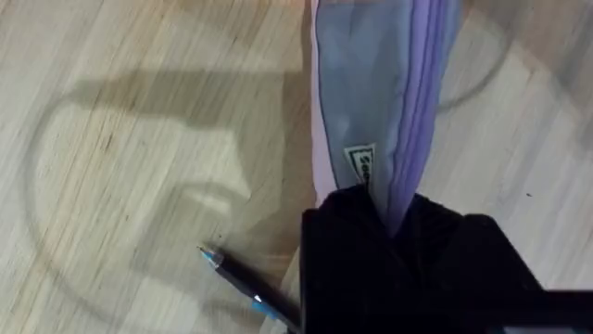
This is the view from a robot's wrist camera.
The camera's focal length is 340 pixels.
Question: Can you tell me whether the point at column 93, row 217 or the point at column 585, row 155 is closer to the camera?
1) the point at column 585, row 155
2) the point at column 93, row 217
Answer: 2

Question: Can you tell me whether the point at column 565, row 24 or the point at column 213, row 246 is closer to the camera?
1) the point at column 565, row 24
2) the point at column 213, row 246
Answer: 2

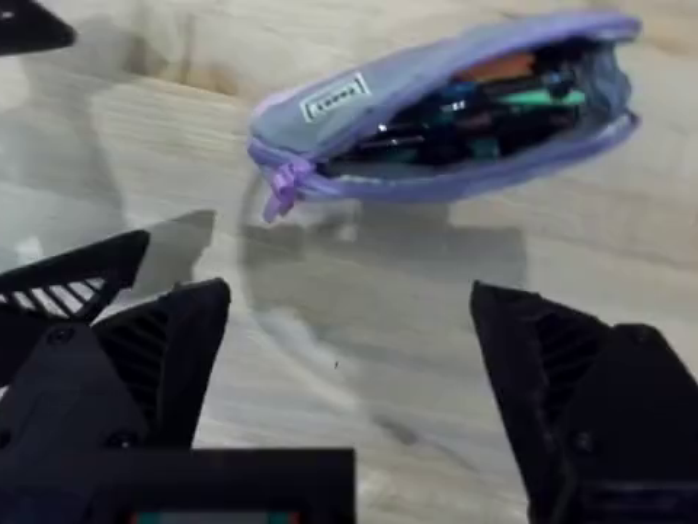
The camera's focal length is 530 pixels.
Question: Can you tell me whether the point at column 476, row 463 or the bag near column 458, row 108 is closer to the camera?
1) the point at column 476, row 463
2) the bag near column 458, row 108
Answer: 2

